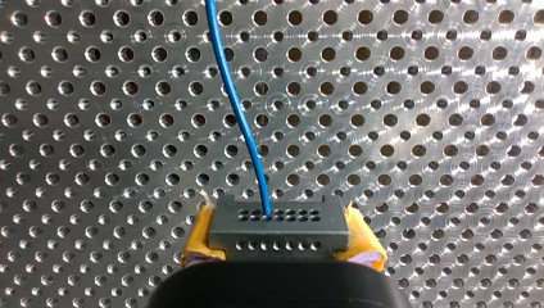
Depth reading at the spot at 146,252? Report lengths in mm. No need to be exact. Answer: 277 millimeters
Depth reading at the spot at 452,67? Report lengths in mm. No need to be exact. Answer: 231 millimeters
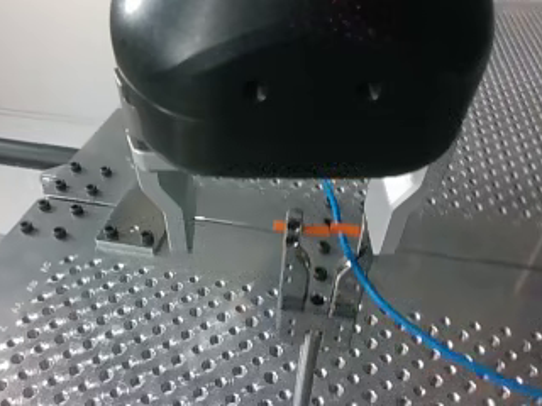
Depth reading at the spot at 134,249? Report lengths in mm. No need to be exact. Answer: 399 millimeters
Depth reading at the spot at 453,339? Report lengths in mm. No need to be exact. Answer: 349 millimeters
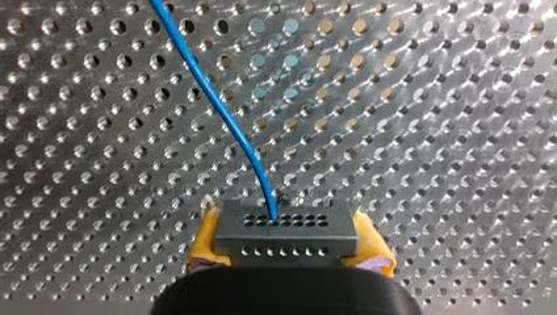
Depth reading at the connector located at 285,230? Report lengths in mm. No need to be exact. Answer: 113 millimeters
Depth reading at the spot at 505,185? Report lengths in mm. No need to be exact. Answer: 274 millimeters
